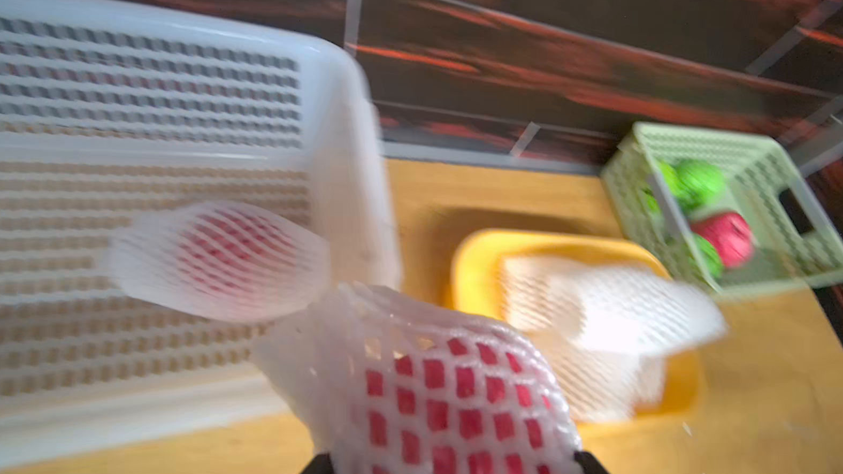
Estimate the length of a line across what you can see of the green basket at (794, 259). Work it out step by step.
Physical size ≈ 30.4 cm
Opposite edges: (613, 202), (834, 228)
Size in the image = √((834 - 613)² + (228 - 202)²) = 223 px
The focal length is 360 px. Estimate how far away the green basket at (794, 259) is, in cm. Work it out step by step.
Distance from the camera = focal length · physical size / size in the image = 360 · 30.4 / 223 = 49.1 cm
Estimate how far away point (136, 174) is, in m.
0.299
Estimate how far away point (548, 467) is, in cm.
8.0
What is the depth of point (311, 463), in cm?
8.6
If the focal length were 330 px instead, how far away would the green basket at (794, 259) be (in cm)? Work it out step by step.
Distance from the camera = focal length · physical size / size in the image = 330 · 30.4 / 223 = 45.0 cm
